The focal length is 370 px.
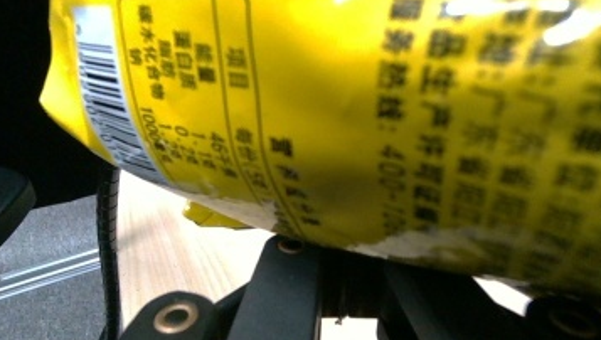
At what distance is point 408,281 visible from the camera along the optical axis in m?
0.066

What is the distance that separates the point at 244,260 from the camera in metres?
0.230

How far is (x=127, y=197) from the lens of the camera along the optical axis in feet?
0.932

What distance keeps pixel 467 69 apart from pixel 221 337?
0.056 meters

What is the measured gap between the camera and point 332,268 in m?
0.081

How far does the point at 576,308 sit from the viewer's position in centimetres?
6.1

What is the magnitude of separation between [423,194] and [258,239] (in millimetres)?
205

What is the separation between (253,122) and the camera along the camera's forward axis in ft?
0.169

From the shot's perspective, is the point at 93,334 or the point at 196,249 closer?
the point at 196,249

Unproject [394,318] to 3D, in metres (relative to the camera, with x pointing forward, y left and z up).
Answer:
(0.071, -0.018, -0.028)

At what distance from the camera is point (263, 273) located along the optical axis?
0.219ft

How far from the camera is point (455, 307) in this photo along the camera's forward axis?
60 millimetres

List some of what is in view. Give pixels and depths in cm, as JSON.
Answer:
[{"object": "printed foil", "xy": [411, 100], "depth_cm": 4.3}]

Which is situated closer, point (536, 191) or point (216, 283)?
point (536, 191)

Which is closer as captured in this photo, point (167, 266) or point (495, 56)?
point (495, 56)

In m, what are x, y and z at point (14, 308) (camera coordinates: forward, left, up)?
(0.958, 0.753, -0.365)

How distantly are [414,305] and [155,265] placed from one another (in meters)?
0.203

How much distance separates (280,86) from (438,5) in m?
0.021
